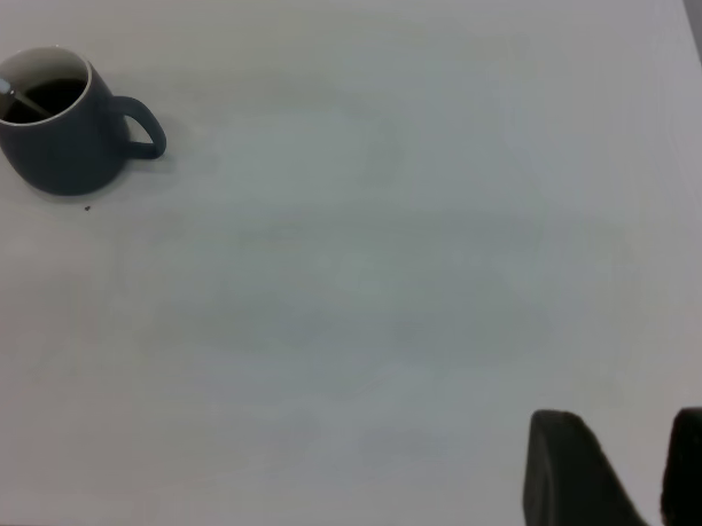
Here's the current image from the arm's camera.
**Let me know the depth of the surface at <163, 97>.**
59 centimeters

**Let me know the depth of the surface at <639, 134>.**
58 centimeters

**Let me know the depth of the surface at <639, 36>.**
64 centimeters

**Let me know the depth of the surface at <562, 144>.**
58 centimeters

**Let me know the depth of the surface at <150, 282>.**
51 centimeters

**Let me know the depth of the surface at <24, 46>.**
62 centimeters

